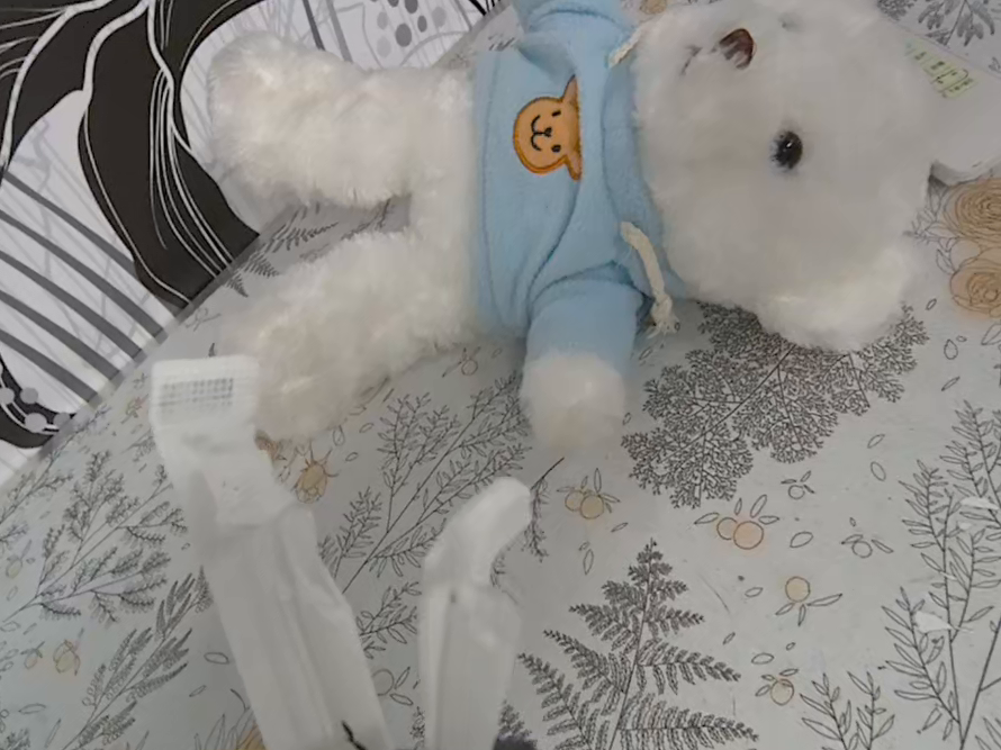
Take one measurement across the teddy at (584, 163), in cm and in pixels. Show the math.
Actual size ≈ 26.2 cm
Opposite edges: (286, 274), (903, 46)
Size in pixels = √((903 - 286)² + (274 - 46)²) = 658 px
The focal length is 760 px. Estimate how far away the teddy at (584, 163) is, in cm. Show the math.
Depth = focal length · actual size / size in pixels = 760 · 26.2 / 658 = 30.3 cm
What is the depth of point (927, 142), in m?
0.285
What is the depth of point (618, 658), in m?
0.277
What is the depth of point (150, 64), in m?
0.433
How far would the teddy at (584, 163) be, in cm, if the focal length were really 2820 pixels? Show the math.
Depth = focal length · actual size / size in pixels = 2820 · 26.2 / 658 = 112.3 cm
